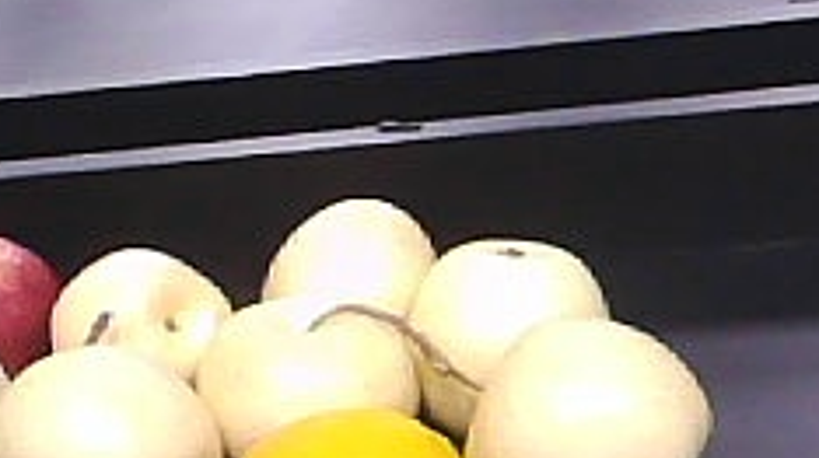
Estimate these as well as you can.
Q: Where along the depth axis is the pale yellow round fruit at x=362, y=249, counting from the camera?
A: Approximately 70.6 centimeters
